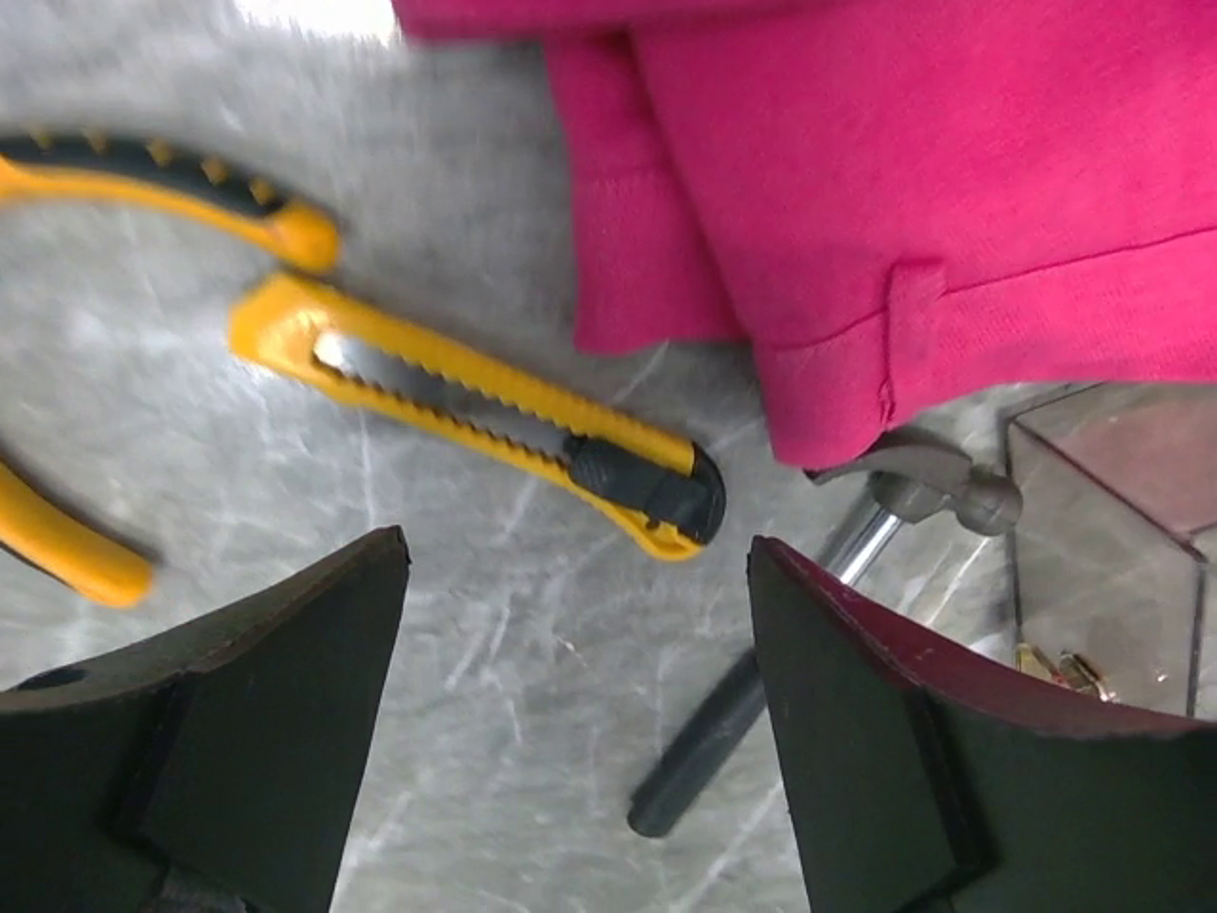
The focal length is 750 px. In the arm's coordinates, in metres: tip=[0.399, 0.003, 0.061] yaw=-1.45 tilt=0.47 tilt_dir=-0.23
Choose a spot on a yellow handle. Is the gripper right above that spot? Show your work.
Yellow handle: pixel (96, 565)
Spot straight below the gripper: (555, 462)
Error right in the picture ~ -0.111 m
Error up in the picture ~ -0.020 m
Picture right, in the arm's axes = (cos(yaw), sin(yaw)) = (cos(-1.45), sin(-1.45)) = (0.121, -0.993)
Picture up, in the arm's axes = (-sin(yaw), cos(yaw)) = (0.993, 0.121)
Move = error right * picture right + error up * picture up = -0.111 * (0.121, -0.993) + (-0.020) * (0.993, 0.121) = (-0.033, 0.108) m
Target = tip + move = (0.399, 0.003) + (-0.033, 0.108) = (0.366, 0.111) m
Length of the move = sqrt((-0.033)**2 + 0.108**2) = 0.113 m
Lined up (within 0.02 m)? 0.113 >= 0.02, so no
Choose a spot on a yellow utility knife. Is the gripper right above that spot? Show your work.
Yellow utility knife: pixel (297, 328)
Spot straight below the gripper: (555, 462)
Error right in the picture ~ -0.055 m
Error up in the picture ~ 0.037 m
Picture right, in the arm's axes = (cos(yaw), sin(yaw)) = (cos(-1.45), sin(-1.45)) = (0.121, -0.993)
Picture up, in the arm's axes = (-sin(yaw), cos(yaw)) = (0.993, 0.121)
Move = error right * picture right + error up * picture up = -0.055 * (0.121, -0.993) + 0.037 * (0.993, 0.121) = (0.030, 0.059) m
Target = tip + move = (0.399, 0.003) + (0.030, 0.059) = (0.429, 0.062) m
Length of the move = sqrt(0.030**2 + 0.059**2) = 0.066 m
Lined up (within 0.02 m)? 0.066 >= 0.02, so no
